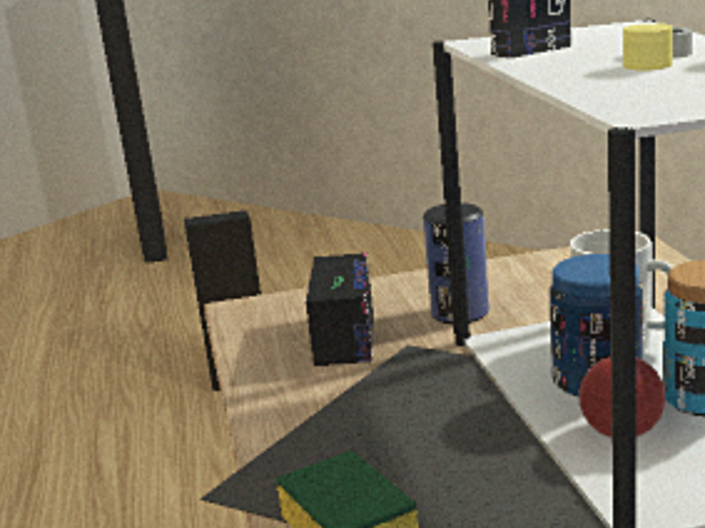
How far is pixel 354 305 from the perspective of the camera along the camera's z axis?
1127 mm

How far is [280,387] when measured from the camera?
43.87 inches

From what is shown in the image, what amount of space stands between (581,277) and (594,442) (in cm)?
14.9

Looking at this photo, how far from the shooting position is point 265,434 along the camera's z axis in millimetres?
1023

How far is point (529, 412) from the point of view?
38.96 inches

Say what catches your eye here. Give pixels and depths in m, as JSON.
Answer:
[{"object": "box", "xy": [340, 310], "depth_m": 1.129}, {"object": "sponge", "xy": [347, 511], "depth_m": 0.814}, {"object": "can", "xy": [439, 262], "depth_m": 1.194}]

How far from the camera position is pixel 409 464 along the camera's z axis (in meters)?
0.939

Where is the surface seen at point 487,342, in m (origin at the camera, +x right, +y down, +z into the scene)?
(0.140, 0.082, 1.144)

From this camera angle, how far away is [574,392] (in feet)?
3.281

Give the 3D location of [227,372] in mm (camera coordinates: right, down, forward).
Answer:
(-125, 112, 1162)

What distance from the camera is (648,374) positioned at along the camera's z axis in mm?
900

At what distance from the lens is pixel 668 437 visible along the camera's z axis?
918 mm
